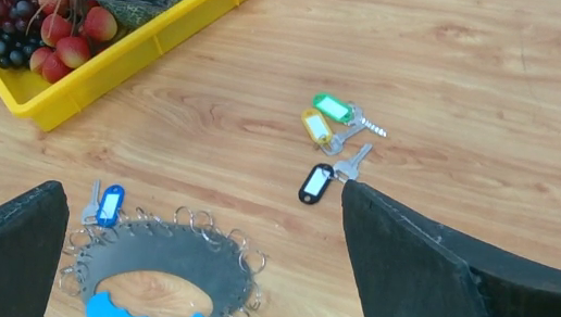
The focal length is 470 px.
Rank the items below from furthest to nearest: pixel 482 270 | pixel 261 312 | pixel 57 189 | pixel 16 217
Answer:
1. pixel 261 312
2. pixel 57 189
3. pixel 16 217
4. pixel 482 270

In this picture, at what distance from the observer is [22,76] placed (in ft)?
1.862

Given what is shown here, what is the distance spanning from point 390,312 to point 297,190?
354 mm

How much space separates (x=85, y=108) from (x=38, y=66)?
0.084m

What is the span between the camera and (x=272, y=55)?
0.569 metres

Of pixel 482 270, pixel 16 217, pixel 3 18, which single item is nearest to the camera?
pixel 482 270

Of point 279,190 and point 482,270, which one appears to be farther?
point 279,190

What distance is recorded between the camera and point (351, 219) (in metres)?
0.145

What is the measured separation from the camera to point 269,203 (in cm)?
46.4

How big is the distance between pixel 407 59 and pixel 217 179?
0.844ft

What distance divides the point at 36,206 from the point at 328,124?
0.414 m

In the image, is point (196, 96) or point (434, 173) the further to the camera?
point (196, 96)

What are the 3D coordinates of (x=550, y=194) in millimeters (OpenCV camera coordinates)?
(237, 31, 459)

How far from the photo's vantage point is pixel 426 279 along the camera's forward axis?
0.099 metres

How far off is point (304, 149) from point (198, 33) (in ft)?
0.747

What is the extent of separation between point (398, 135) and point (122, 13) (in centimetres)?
34.0

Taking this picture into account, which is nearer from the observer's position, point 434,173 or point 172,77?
point 434,173

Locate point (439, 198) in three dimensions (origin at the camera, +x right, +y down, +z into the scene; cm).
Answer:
(14.4, 3.6, 46.1)

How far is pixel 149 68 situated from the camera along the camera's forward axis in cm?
57.0

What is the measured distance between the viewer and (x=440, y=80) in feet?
1.752

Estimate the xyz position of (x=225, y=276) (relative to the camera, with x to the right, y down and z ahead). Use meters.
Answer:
(-0.051, 0.107, 0.425)

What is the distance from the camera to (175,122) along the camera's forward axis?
522 millimetres

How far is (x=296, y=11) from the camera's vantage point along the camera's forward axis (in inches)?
23.98
